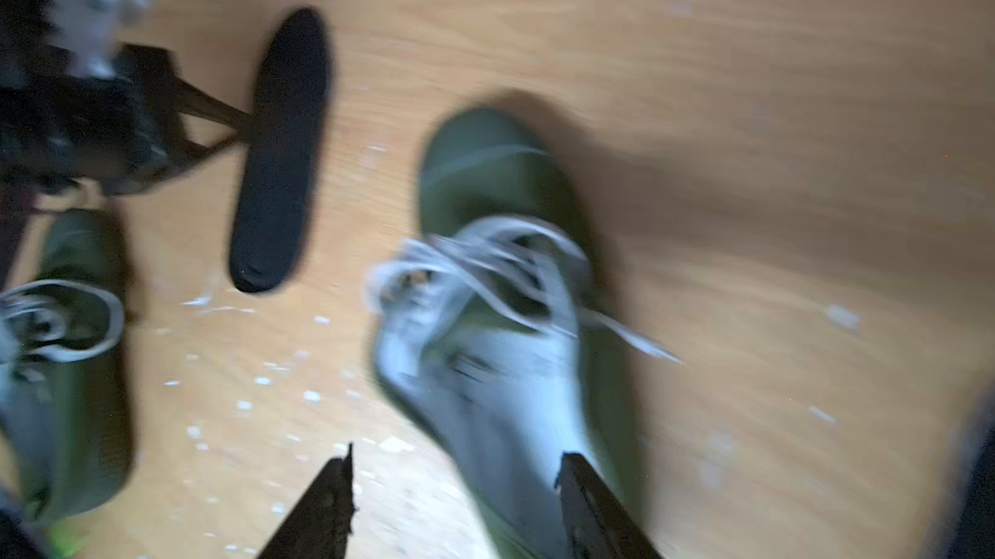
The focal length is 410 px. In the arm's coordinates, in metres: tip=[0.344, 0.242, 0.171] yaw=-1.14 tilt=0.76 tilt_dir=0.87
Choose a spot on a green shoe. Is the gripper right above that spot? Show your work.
Green shoe: at (32, 352)
Going straight down, the gripper lands at: (546, 395)
Error right in the picture ≈ -0.414 m
Error up in the picture ≈ 0.016 m
Picture right, in the arm's axes = (cos(yaw), sin(yaw)) = (cos(-1.14), sin(-1.14)) = (0.418, -0.909)
Picture up, in the arm's axes = (-sin(yaw), cos(yaw)) = (0.909, 0.418)
Move = error right * picture right + error up * picture up = -0.414 * (0.418, -0.909) + 0.016 * (0.909, 0.418) = (-0.159, 0.383) m
New position = tip + move = (0.344, 0.242) + (-0.159, 0.383) = (0.185, 0.625) m
Distance to move = sqrt((-0.159)^2 + 0.383^2) = 0.415 m
Lined up (within 0.02 m)? 0.415 >= 0.02, so no
